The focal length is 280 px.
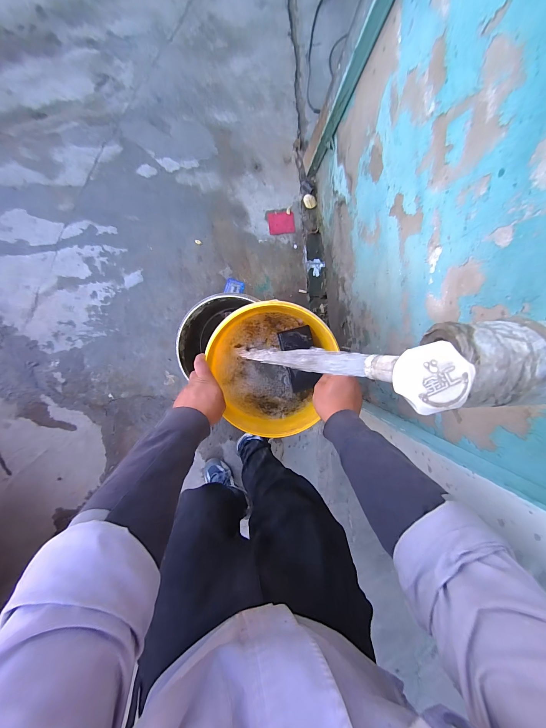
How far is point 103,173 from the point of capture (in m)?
1.025

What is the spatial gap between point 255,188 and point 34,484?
144.9cm

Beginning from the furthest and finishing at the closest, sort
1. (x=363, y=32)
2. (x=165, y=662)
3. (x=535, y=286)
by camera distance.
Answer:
(x=363, y=32) → (x=165, y=662) → (x=535, y=286)

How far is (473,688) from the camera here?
21.1 centimetres

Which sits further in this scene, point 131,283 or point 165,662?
point 131,283

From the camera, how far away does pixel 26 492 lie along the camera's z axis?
111.9 cm

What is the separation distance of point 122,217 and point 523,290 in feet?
3.945

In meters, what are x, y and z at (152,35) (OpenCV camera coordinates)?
(-0.431, -1.175, 0.998)

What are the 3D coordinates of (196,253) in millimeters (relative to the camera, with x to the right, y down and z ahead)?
(-293, -424, 1069)

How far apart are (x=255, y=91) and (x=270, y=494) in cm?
139.7

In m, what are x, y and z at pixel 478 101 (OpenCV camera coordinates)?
(0.287, -0.366, 0.389)

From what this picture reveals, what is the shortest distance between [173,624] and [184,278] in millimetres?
990

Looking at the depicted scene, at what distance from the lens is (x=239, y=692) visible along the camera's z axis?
21.0 cm

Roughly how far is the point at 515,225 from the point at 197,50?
1290mm

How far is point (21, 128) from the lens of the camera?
3.295ft

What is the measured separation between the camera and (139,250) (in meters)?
1.059

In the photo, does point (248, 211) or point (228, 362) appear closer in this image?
point (228, 362)

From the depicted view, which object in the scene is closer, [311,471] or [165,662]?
[165,662]

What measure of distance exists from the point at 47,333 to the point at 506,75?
4.529 feet

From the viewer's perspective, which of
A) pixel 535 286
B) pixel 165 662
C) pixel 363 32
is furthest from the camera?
pixel 363 32

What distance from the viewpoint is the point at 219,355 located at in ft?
1.867

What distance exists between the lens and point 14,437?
1085 mm

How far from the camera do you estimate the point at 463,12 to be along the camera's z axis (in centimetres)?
39.8
